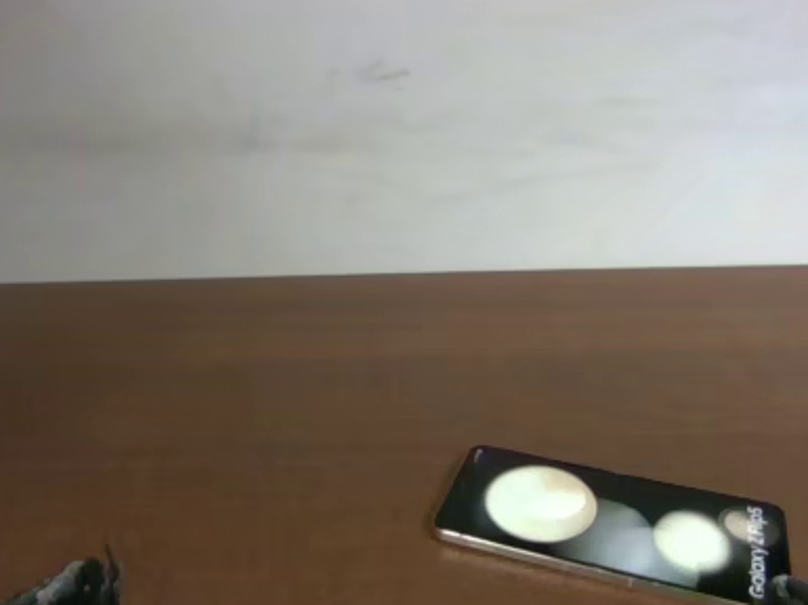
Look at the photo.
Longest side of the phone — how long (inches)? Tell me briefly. Around 6.5 inches, longest side.
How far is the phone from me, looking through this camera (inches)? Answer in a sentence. The phone sits about 13.0 inches away.
